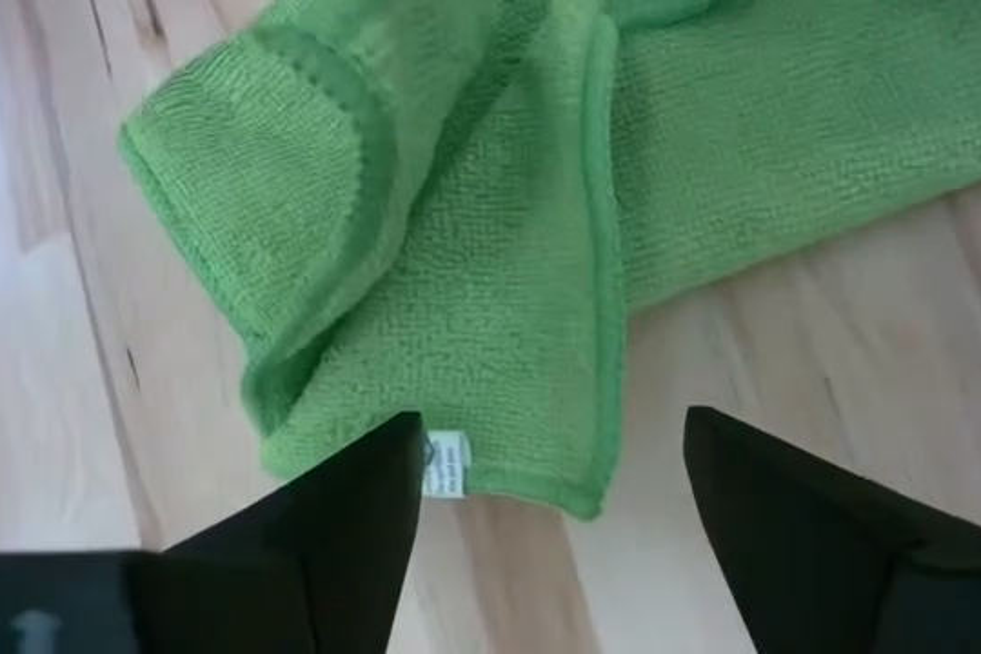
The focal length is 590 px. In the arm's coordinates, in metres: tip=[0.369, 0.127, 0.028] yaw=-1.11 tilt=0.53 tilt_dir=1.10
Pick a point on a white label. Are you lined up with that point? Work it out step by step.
White label: pixel (445, 462)
Going straight down, the gripper lands at: (567, 429)
Error right in the image ≈ -0.025 m
Error up in the image ≈ -0.006 m
Image right, in the arm's axes = (cos(yaw), sin(yaw)) = (cos(-1.11), sin(-1.11)) = (0.445, -0.896)
Image up, in the arm's axes = (-sin(yaw), cos(yaw)) = (0.896, 0.445)
Move = error right × image right + error up × image up = -0.025 × (0.445, -0.896) + (-0.006) × (0.896, 0.445) = (-0.017, 0.020) m
New position = tip + move = (0.369, 0.127) + (-0.017, 0.020) = (0.352, 0.147) m
Length of the move = √((-0.017)² + 0.020²) = 0.026 m
Lined up (within 0.02 m)? 0.026 ≥ 0.02, so no
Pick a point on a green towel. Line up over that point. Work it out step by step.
Green towel: pixel (453, 200)
Going straight down, the gripper lands at: (567, 429)
Error right in the image ≈ -0.024 m
Error up in the image ≈ 0.050 m
Image right, in the arm's axes = (cos(yaw), sin(yaw)) = (cos(-1.11), sin(-1.11)) = (0.445, -0.896)
Image up, in the arm's axes = (-sin(yaw), cos(yaw)) = (0.896, 0.445)
Move = error right × image right + error up × image up = -0.024 × (0.445, -0.896) + 0.050 × (0.896, 0.445) = (0.034, 0.044) m
New position = tip + move = (0.369, 0.127) + (0.034, 0.044) = (0.403, 0.171) m
Length of the move = √(0.034² + 0.044²) = 0.056 m
Lined up before the move (within 0.02 m)? 0.056 ≥ 0.02, so no
